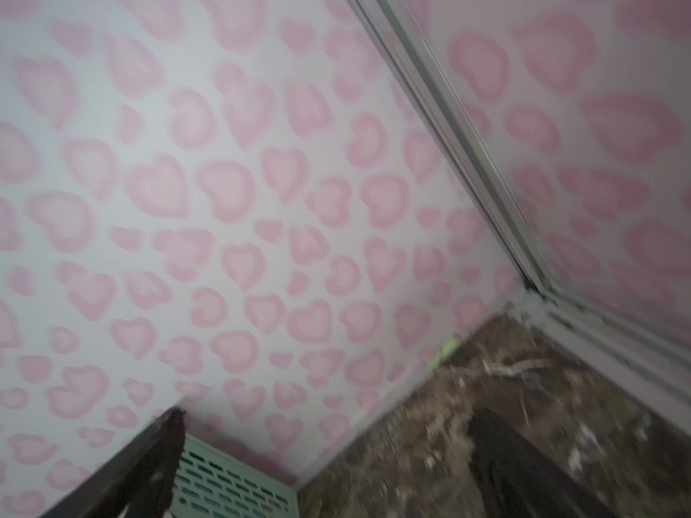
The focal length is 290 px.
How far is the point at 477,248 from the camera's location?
1.571ft

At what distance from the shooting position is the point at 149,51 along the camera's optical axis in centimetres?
30.1

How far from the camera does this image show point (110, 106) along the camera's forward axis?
0.309m

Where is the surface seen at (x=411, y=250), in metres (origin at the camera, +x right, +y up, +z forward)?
(0.100, 0.012, 0.454)

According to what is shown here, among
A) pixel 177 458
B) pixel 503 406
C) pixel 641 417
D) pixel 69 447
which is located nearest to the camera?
pixel 177 458

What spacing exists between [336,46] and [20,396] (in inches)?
24.00

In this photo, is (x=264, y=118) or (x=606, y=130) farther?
(x=264, y=118)

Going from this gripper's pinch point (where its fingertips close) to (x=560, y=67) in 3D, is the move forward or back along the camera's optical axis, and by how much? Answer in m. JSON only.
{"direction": "forward", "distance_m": 0.136}

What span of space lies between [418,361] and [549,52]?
423mm

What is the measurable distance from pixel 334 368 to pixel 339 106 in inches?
14.48

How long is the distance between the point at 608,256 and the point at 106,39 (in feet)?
1.934

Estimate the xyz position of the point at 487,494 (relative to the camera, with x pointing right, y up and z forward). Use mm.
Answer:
(41, -65, 88)

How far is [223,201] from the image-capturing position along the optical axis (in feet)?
1.211

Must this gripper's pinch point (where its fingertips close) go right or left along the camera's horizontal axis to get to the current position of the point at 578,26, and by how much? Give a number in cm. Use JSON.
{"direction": "right", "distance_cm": 15.7}

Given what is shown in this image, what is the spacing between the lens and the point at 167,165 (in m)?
0.341

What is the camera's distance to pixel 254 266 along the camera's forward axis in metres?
0.405

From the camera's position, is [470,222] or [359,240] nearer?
[359,240]

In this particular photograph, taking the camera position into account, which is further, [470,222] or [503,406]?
[470,222]

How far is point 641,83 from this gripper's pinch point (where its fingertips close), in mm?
269

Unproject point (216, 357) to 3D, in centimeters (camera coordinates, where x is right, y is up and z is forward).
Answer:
(-19.9, -14.1, 42.9)

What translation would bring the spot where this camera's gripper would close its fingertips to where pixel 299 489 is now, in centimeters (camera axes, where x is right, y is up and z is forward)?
(-7.5, -32.1, 40.0)

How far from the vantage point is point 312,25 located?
12.81 inches

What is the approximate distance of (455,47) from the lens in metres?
0.294

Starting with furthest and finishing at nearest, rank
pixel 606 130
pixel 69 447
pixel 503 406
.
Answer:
pixel 69 447 → pixel 503 406 → pixel 606 130

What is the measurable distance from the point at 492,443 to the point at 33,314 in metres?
0.525

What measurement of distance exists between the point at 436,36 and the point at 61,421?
0.685 m

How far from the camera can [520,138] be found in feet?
1.051
